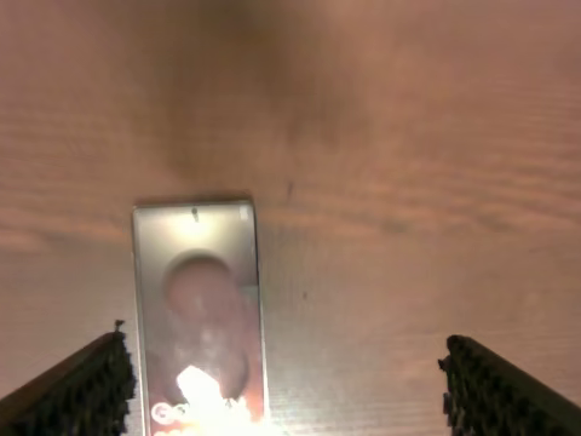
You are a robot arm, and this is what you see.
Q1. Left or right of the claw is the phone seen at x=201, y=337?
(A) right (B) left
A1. B

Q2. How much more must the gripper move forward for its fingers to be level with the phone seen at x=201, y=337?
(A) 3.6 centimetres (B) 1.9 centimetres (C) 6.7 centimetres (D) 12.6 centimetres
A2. D

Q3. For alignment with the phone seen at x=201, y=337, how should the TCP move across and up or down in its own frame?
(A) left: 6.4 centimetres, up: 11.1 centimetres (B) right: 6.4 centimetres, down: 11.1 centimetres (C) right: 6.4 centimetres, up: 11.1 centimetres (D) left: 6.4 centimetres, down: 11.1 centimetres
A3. D

